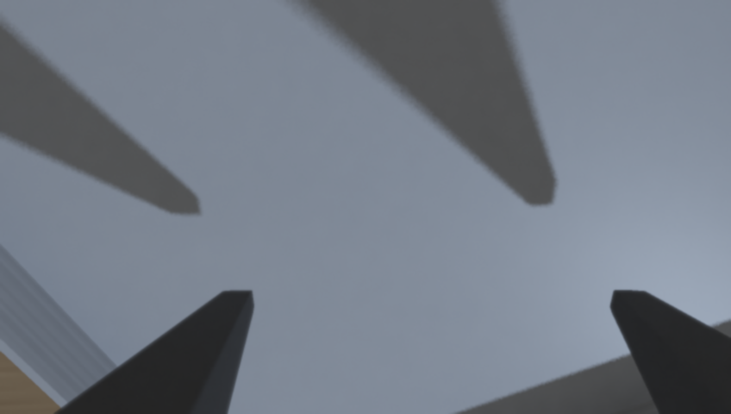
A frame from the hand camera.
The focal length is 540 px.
Horizontally, the tray at x=365, y=192 is offset from the gripper to the left.
The TCP must translate sideways to align with the spot at x=662, y=294, by 6 cm to the right.
Aligning the claw with the spot at x=466, y=86 in the gripper's own frame takes 1 cm to the right and 4 cm up.
With the gripper as reference, the spot at x=484, y=267 sits to the right.
In the wrist camera image, pointing straight at the tray at x=365, y=192 requires the gripper to move up.
